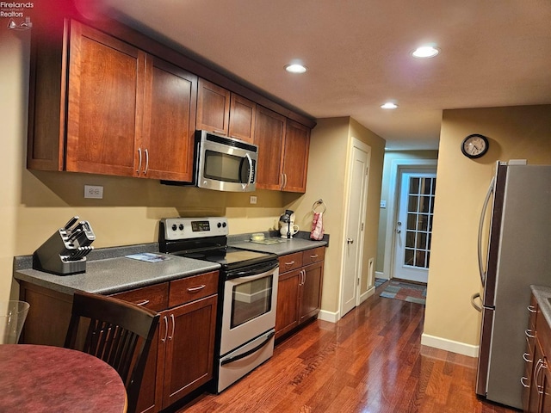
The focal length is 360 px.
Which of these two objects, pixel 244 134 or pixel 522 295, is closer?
pixel 522 295

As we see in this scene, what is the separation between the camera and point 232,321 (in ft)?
8.00

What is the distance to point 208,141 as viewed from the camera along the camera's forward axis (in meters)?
2.55

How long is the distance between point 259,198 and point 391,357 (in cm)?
194

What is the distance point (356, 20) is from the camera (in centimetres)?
177

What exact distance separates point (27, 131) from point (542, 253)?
10.2 ft

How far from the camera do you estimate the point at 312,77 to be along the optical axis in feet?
8.66

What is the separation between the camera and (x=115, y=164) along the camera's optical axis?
200 centimetres

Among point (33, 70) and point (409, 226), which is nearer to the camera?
point (33, 70)

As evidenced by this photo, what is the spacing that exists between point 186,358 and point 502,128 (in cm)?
314

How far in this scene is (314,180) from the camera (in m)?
4.02

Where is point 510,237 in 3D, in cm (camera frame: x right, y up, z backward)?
(155, -21, -236)

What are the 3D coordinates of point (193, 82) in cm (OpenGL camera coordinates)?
(-56, 85, -244)

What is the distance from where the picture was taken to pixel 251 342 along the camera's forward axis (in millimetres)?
2637

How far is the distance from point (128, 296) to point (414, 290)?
4.84 meters

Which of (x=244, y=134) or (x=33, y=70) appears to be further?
(x=244, y=134)

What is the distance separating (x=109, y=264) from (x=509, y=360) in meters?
2.66

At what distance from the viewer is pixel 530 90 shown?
2648 mm

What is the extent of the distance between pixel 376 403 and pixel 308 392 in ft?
1.50

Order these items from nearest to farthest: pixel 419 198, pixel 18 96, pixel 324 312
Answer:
pixel 18 96, pixel 324 312, pixel 419 198

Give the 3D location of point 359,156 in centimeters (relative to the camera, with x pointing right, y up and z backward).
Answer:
(99, 59, -420)

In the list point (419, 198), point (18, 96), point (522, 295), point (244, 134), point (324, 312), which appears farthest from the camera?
point (419, 198)

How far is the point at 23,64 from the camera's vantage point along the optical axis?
72.4 inches
